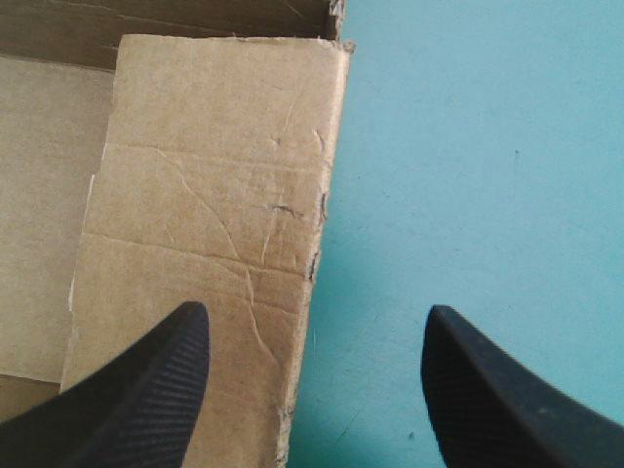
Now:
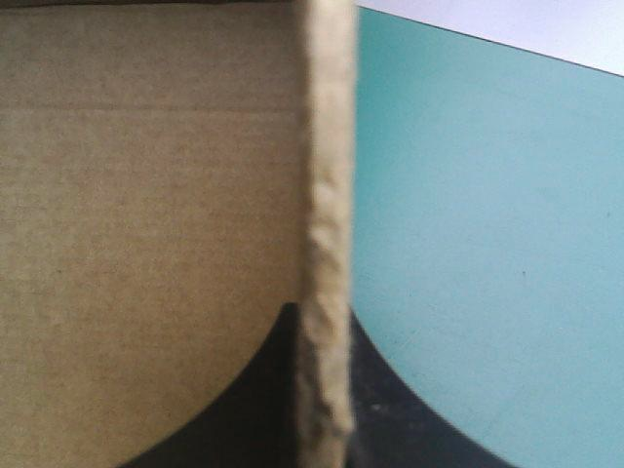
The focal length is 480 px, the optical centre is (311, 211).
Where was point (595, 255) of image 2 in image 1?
[601, 132]
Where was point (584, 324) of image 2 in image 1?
[569, 226]
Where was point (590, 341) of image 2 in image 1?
[572, 249]
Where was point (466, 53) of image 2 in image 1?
out of view
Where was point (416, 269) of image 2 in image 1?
[355, 143]
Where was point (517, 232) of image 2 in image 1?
[502, 93]
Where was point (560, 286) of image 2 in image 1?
[547, 173]
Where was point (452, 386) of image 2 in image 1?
[388, 304]
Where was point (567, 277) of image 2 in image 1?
[559, 161]
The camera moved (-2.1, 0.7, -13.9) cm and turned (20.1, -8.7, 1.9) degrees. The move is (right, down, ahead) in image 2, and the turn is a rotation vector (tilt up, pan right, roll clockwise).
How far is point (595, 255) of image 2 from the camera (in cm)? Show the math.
Match in image 1: (601, 132)
Lens distortion: small
With the camera's turn undone = (601, 132) rotated by (-20.1, 8.7, -1.9) degrees = (712, 291)
Shift in x = 712 − 595 = 117 px
Pixels from centre = 712 − 311 = 401 px
Depth = (focal length × move right − pixels from centre × move ahead) ÷ shift = (480 × (-2.1) − 401 × (-13.9)) ÷ 117 = (-1008 − (-5573.9)) ÷ 117 = 4565.9 ÷ 117 = 39.0 cm
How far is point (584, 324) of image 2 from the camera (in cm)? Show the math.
Match in image 1: (569, 226)
Lens distortion: small
With the camera's turn undone = (569, 226) rotated by (-20.1, 8.7, -1.9) degrees = (702, 404)
Shift in x = 702 − 584 = 118 px
Pixels from centre = 702 − 311 = 391 px
Depth = (focal length × move right − pixels from centre × move ahead) ÷ shift = (480 × (-2.1) − 391 × (-13.9)) ÷ 118 = (-1008 − (-5434.9)) ÷ 118 = 4426.9 ÷ 118 = 37.5 cm
